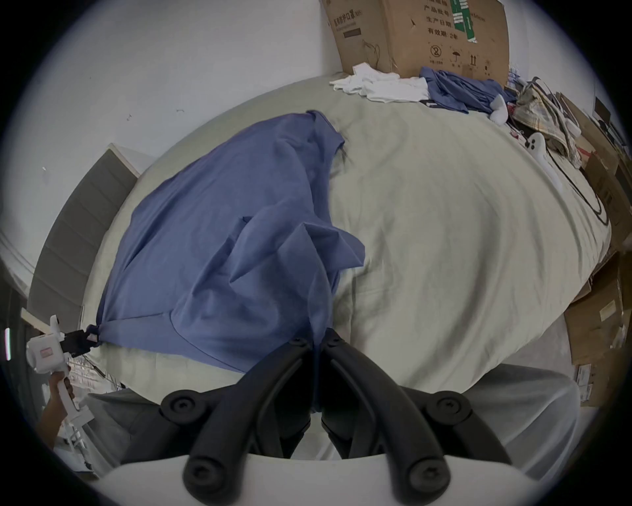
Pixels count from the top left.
**Question:** Depth to point (258, 154), please. Reply in plain English.
**Answer:** About 26.9 centimetres.

**Question:** What's the distance between point (258, 154) and point (371, 161)? Reply in plain English.
**Answer:** Just about 17.7 centimetres.

**Question:** What distance separates point (467, 293) from the camera? Reply in plain English.
**Answer:** Estimated at 11.6 centimetres.

**Question:** Compute the depth of point (438, 145) in camera coordinates. Reply in plain English.
**Answer:** 20.9 centimetres from the camera.

**Question:** Is the distance from the camera to point (353, 274) greater than the distance to point (371, 161)? Yes or no?
**Answer:** no

**Question:** Camera distance of point (234, 167)? Reply in plain English.
**Answer:** Estimated at 27.7 centimetres.

**Question:** What's the depth to point (326, 137)? Reply in plain English.
**Answer:** 24.5 centimetres.

